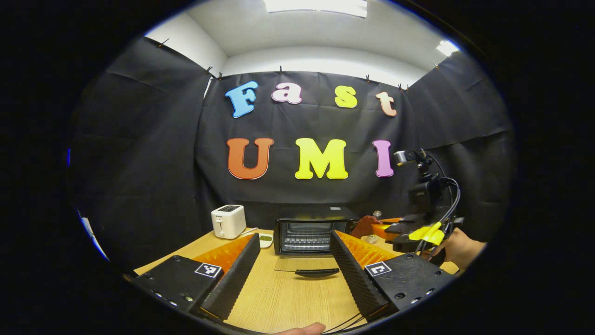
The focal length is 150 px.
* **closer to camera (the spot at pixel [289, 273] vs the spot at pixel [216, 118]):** the spot at pixel [289, 273]
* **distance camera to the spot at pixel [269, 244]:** 23.0 inches
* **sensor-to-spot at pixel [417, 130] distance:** 35.5 inches
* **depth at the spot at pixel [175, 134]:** 24.3 inches
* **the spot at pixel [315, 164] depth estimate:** 36.8 inches
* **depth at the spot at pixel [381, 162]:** 35.7 inches
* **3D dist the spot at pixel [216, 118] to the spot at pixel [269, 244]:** 37.6 inches
